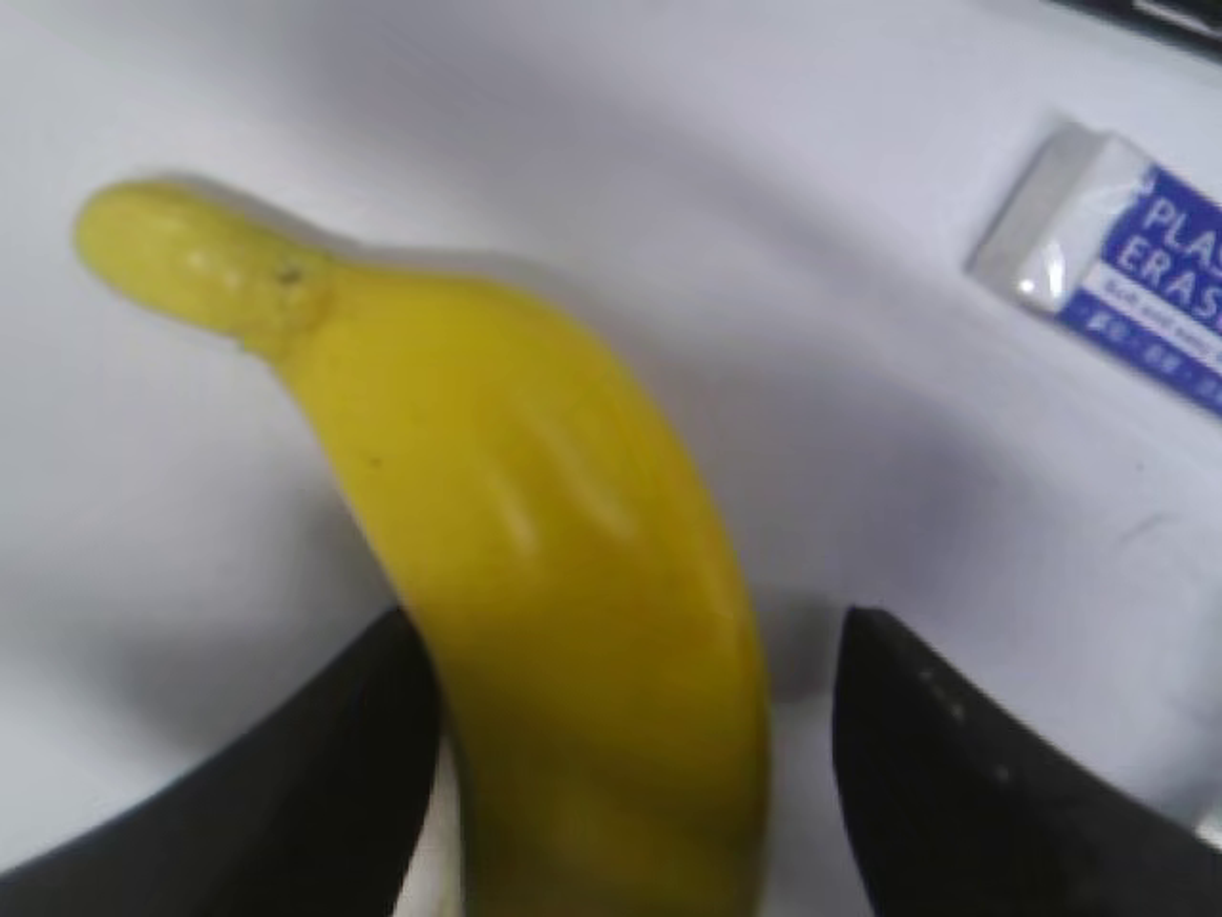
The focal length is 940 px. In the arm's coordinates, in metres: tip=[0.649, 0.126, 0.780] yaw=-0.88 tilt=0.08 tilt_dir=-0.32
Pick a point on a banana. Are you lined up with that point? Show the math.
Banana: pixel (533, 574)
Where the gripper would land: (628, 672)
Error right in the image ≈ -0.012 m
Error up in the image ≈ 0.022 m
Image right, in the arm's axes = (cos(yaw), sin(yaw)) = (cos(-0.88), sin(-0.88)) = (0.637, -0.771)
Image up, in the arm's axes = (-sin(yaw), cos(yaw)) = (0.771, 0.637)
Move = error right × image right + error up × image up = -0.012 × (0.637, -0.771) + 0.022 × (0.771, 0.637) = (0.009, 0.023) m
New position = tip + move = (0.649, 0.126) + (0.009, 0.023) = (0.658, 0.149) m
Distance to move = √(0.009² + 0.023²) = 0.025 m
Lined up (within 0.02 m)? 0.025 ≥ 0.02, so no
